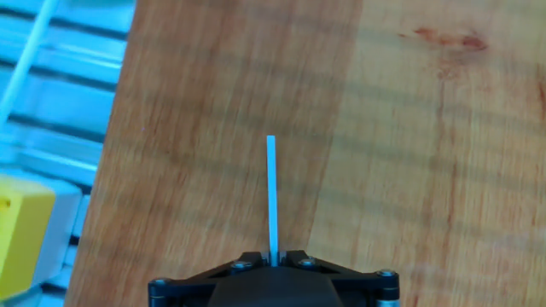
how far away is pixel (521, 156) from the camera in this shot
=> 27.3 centimetres
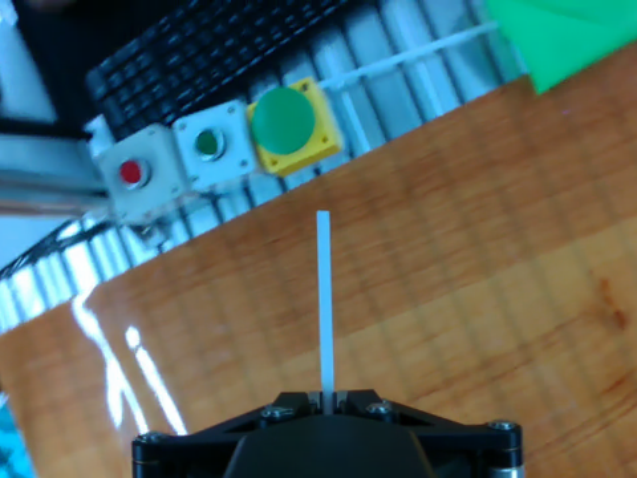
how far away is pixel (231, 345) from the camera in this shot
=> 53.2 centimetres
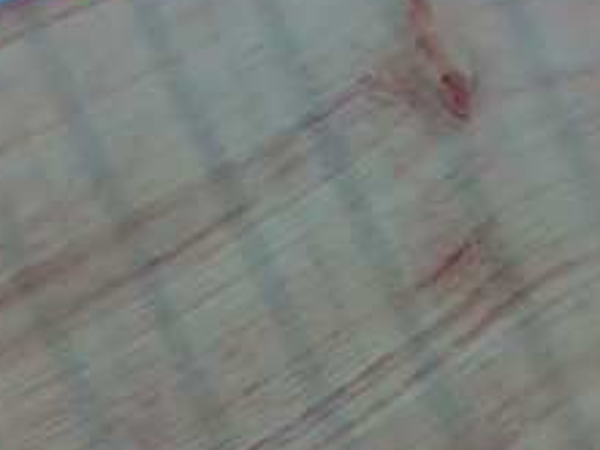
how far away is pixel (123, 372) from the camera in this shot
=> 44.5 centimetres
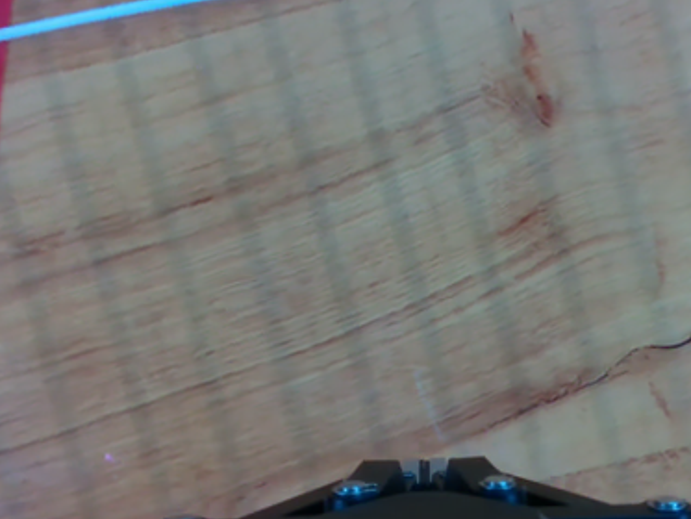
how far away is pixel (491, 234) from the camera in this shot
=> 43.5 centimetres
